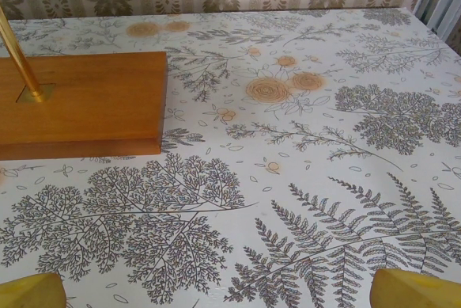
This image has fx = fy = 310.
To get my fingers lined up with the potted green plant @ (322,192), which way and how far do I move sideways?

not in view

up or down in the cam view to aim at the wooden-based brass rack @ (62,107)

up

